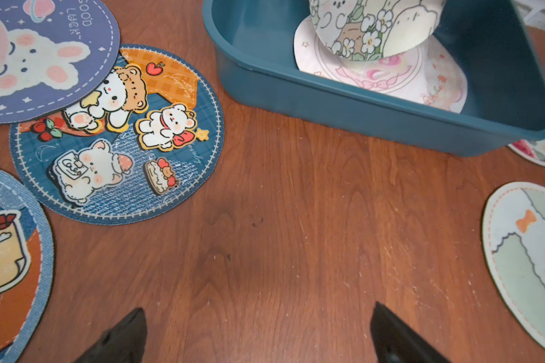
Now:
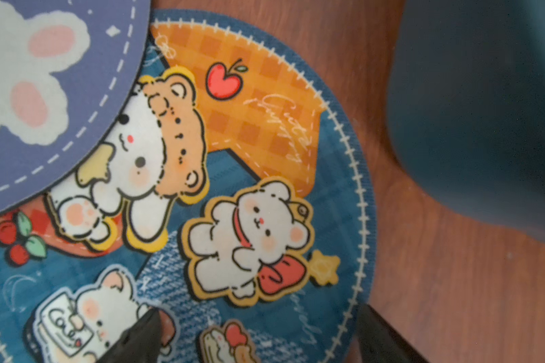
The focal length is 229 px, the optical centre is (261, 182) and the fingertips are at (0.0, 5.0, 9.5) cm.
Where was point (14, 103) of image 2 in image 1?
[48, 74]
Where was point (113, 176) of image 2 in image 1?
[100, 103]
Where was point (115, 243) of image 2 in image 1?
[101, 129]
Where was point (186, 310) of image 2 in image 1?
[138, 154]
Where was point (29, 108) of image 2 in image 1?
[57, 75]
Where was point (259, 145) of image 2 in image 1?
[171, 91]
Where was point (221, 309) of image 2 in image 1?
[155, 153]
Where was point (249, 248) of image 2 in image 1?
[168, 129]
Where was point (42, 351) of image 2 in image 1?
[58, 178]
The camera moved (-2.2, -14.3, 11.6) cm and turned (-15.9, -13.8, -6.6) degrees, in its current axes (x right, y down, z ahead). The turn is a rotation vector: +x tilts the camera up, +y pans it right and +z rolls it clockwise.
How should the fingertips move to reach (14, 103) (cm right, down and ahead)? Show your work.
Same point in image 1: (48, 74)
Lens distortion: small, but non-square pixels can throw off triangulation
Estimated depth ≈ 10.0 cm
Right of the camera ≈ -10.8 cm
Down from the camera ≈ -3.3 cm
Offset = (right, down, depth) - fingertips = (-10.8, -3.3, 10.0) - (0.0, 5.0, 9.5) = (-10.8, -8.3, 0.5) cm
Between the fingers? no
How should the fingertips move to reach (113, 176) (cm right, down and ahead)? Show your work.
Same point in image 1: (100, 103)
Lens distortion: small
Without the rotation = (100, 103) rotated by (15.9, 13.8, 6.6) degrees = (168, 23)
Disparity in y = 23 - 176 = -153 px
Pixels from centre = 23 - 182 = -159 px
Depth = (focal length × move down - pixels from centre × move ahead) / disparity = (229 × (-14.3) - (-159) × 11.6) / (-153) = (-3274.7 - (-1844.4)) / (-153) = -1430.3 / (-153) = 9.3 cm
Right of the camera = (x - centre x) × depth / focal length = (113 - 261) × 9.3 / 229 = -6.0 cm
Down from the camera = (y - centre y) × depth / focal length = (176 - 182) × 9.3 / 229 = -0.2 cm
Offset = (right, down, depth) - fingertips = (-6.0, -0.2, 9.3) - (0.0, 5.0, 9.5) = (-6.0, -5.2, -0.2) cm
Between the fingers? no
